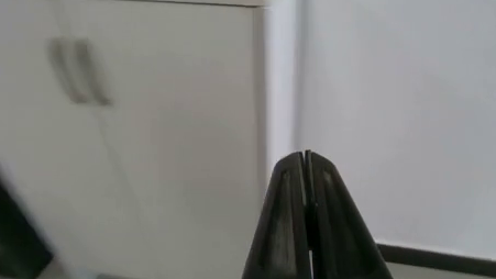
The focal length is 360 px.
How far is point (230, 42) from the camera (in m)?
0.51
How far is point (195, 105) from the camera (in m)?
0.60
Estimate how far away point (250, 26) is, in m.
0.49
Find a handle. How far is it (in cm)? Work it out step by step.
Position in the image: (56, 52)
Edge pixels: (52, 38), (76, 102)
Size in pixels = sqrt((76 - 52)^2 + (102 - 38)^2) = 68 px
True size ≈ 10.8 cm
Depth = focal length * true size / size in pixels = 360 * 10.8 / 68 = 57.2 cm
